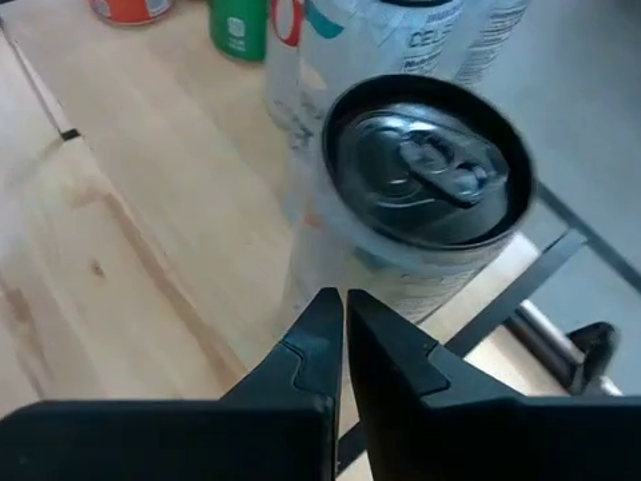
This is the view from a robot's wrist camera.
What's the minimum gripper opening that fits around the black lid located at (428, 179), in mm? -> 54 mm
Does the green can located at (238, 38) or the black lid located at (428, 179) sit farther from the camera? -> the green can
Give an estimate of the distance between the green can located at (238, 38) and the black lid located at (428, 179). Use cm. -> 25.0 cm
